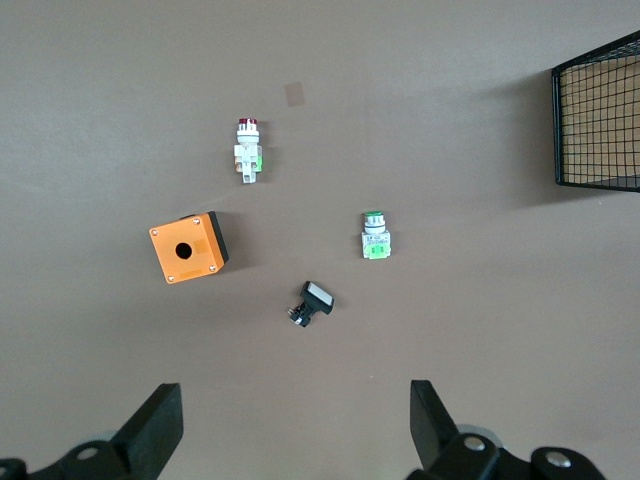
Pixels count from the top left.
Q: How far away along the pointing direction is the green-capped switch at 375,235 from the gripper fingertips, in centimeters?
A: 37.5cm.
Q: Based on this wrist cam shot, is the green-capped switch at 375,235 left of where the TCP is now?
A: No.
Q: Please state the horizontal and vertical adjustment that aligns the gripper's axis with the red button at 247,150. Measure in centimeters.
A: Left by 8.9cm, up by 15.4cm.
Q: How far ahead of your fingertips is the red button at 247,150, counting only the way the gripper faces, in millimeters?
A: 353mm.
